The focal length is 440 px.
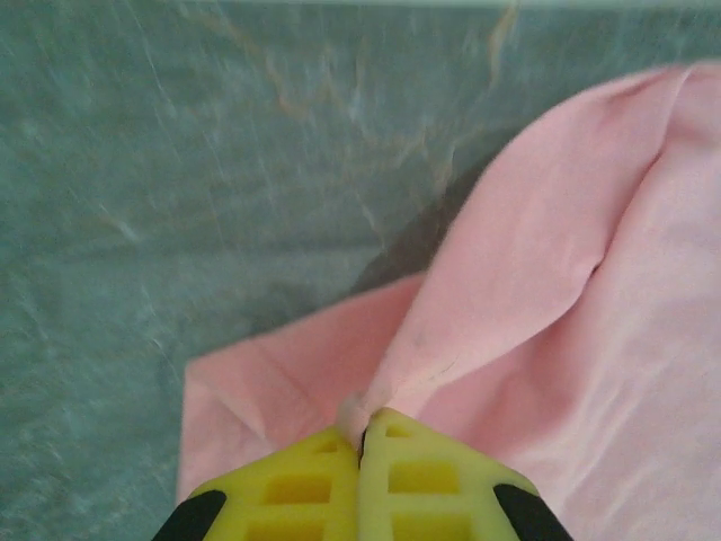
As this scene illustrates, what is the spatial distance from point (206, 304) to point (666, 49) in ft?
0.856

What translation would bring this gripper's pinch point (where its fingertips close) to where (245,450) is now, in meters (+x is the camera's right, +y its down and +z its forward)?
(-0.046, 0.038, 0.085)

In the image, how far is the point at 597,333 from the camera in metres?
0.202

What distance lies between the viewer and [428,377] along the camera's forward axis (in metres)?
0.180

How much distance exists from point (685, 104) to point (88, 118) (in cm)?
27.9

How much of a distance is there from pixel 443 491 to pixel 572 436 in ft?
0.506

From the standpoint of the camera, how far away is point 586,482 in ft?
0.661

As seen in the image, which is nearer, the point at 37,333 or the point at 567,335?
the point at 37,333

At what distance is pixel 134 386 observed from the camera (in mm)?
174

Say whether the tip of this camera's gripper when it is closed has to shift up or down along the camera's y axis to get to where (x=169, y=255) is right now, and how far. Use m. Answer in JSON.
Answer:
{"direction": "up", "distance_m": 0.041}

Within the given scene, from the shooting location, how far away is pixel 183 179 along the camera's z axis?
0.183 meters

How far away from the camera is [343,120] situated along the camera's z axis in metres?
0.196

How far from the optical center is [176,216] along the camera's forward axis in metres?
0.181

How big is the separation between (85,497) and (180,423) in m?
0.043

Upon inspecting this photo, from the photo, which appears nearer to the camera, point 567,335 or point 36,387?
point 36,387

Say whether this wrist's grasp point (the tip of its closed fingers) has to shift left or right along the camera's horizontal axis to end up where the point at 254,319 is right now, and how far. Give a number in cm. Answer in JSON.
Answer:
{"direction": "left", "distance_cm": 4.3}

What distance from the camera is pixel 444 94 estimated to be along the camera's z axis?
0.205 metres

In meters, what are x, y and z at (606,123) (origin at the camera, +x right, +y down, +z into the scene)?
(0.122, -0.072, 0.213)

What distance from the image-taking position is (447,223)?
7.88 inches

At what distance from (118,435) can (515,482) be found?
0.161 metres

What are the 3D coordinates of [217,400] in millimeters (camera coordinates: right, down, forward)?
(-55, 52, 178)

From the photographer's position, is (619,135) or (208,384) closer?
(208,384)

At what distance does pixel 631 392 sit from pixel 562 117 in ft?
0.440

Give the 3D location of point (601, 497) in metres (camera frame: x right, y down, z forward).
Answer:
(0.113, 0.104, 0.201)

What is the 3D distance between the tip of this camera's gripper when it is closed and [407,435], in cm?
1.6
